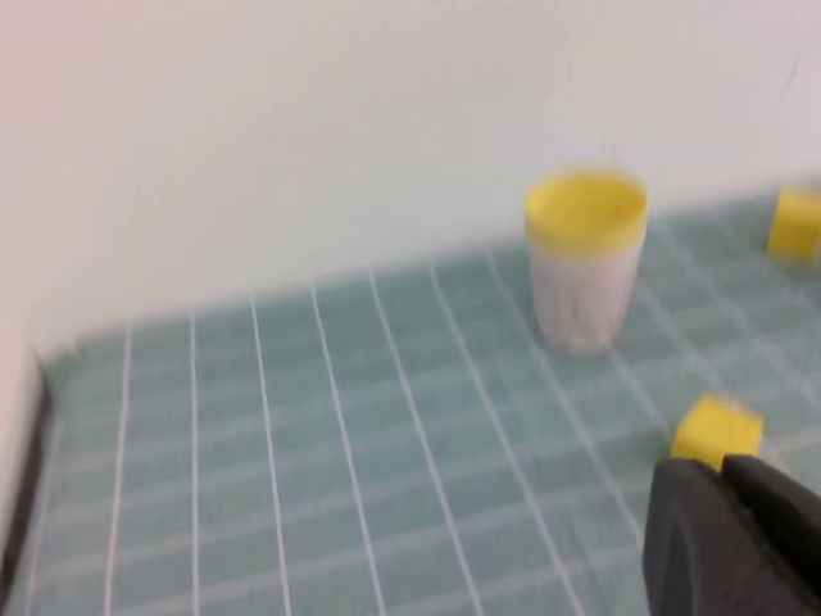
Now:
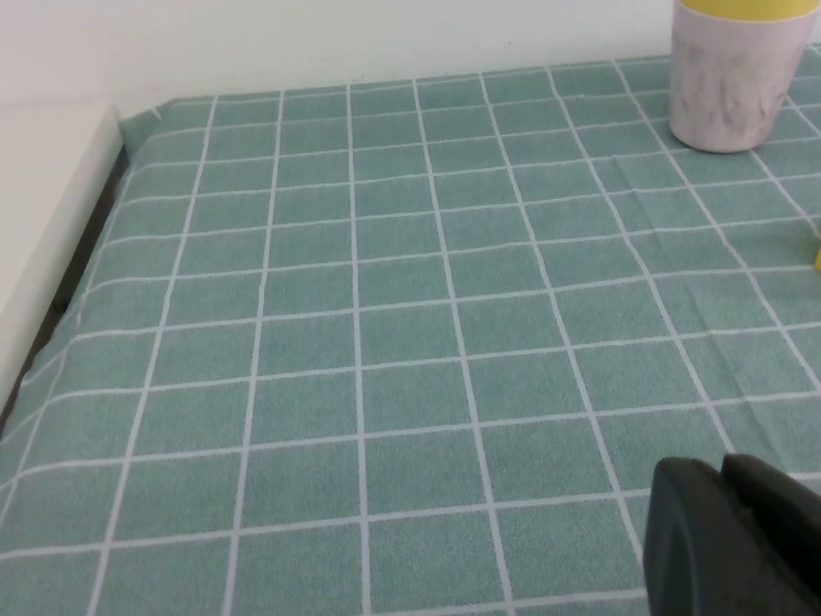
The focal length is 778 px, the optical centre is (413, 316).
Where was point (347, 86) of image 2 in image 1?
[251, 296]
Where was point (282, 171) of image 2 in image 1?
[201, 410]
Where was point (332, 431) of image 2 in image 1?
out of view
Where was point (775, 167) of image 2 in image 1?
[629, 369]
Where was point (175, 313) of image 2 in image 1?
[117, 601]
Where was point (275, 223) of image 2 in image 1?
[200, 479]
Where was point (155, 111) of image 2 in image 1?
[73, 349]
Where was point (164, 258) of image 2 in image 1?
[100, 535]
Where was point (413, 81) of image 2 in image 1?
[312, 289]
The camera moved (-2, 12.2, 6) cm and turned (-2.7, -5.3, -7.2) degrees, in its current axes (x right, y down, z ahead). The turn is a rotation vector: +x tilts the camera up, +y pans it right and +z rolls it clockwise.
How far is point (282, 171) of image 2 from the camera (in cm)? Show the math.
Match in image 1: (201, 410)
Lens distortion: small
Corrected for the turn = (201, 410) rotated by (2.7, 5.3, 7.2) degrees = (270, 349)
Parallax in y = 349 - 171 = 178 px
Pixels from centre = 349 - 316 = 33 px
Depth = (focal length * move down - pixels from centre * move ahead) / parallax = (778 * 12.2 - 33 * 6) / 178 = (9491.6 - 198) / 178 = 9293.6 / 178 = 52.2 cm
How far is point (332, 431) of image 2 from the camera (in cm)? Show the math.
Match in image 1: out of view, so can't triangulate
Depth by eye ≈ 33.9 cm
